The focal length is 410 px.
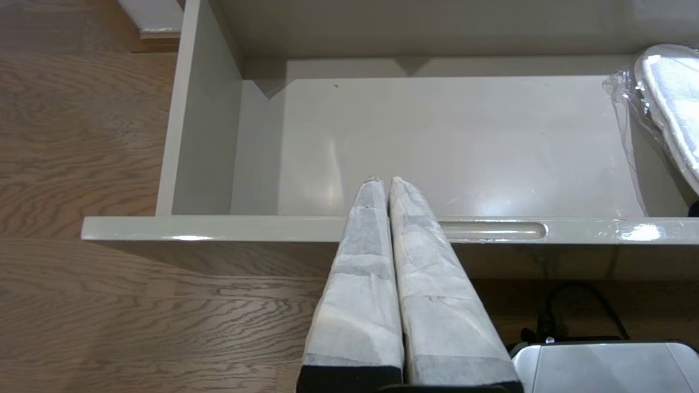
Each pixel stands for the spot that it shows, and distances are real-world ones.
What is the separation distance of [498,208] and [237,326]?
2.016ft

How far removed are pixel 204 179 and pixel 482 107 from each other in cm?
37.1

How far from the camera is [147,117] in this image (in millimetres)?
1044

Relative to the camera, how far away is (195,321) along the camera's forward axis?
0.876 meters

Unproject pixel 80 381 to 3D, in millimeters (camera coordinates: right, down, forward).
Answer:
(-579, 397, 859)

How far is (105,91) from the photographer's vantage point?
1076mm

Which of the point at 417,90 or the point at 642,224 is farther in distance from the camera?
the point at 417,90

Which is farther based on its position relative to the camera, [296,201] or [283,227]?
[296,201]

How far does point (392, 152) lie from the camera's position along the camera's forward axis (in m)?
0.544

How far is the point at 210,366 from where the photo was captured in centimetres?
84.6

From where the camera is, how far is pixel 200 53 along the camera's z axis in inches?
17.45

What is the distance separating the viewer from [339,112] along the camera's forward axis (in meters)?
0.566

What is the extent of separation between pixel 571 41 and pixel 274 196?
438 millimetres

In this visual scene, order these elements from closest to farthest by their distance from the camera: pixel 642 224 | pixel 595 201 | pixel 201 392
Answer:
pixel 642 224 → pixel 595 201 → pixel 201 392

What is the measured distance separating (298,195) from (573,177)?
35.1 centimetres

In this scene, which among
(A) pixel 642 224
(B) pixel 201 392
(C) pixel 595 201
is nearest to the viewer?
(A) pixel 642 224

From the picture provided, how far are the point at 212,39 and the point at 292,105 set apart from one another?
136mm

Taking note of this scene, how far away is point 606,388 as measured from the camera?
0.569 m

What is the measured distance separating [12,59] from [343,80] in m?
1.082

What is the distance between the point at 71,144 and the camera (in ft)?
3.378

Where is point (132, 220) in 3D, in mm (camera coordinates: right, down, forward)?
(-171, 19, 321)

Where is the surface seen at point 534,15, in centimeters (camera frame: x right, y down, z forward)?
(22.1, -21.6, 49.5)

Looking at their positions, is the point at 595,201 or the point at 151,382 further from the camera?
the point at 151,382
